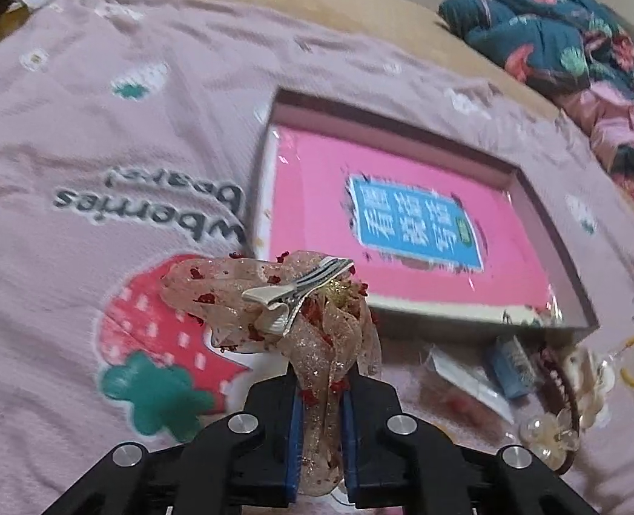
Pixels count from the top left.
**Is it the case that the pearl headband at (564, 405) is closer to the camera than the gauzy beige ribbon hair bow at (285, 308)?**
no

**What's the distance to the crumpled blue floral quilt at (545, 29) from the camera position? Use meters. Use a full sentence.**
The crumpled blue floral quilt at (545, 29) has a depth from the camera of 0.908 m.

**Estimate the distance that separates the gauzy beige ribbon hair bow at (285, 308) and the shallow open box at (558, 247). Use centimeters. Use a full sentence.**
In the real scene, the gauzy beige ribbon hair bow at (285, 308) and the shallow open box at (558, 247) are separated by 34.4 cm, point to point.

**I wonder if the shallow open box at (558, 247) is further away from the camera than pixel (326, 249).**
yes

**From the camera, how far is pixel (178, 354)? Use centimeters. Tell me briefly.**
Pixel (178, 354) appears at a camera distance of 18.4 cm.

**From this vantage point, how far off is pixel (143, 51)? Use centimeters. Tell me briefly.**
From the lens, pixel (143, 51) is about 35.7 cm away.

